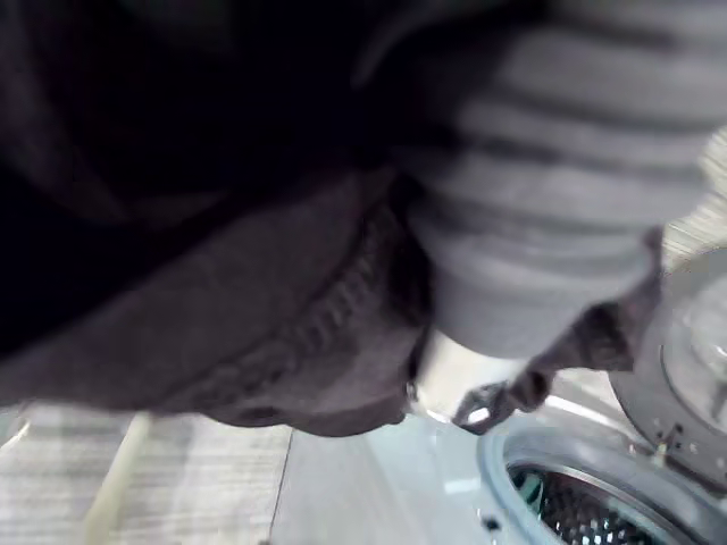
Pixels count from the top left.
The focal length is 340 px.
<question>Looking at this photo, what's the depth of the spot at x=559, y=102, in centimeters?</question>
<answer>4.4 centimeters</answer>
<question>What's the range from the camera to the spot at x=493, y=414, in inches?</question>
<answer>3.8 inches</answer>
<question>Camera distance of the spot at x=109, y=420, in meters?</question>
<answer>0.578 meters</answer>
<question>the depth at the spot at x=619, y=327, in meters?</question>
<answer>0.118 meters</answer>
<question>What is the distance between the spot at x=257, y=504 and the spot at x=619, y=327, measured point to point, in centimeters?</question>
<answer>86.6 centimeters</answer>
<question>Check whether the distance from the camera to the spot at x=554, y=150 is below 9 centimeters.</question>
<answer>Yes</answer>
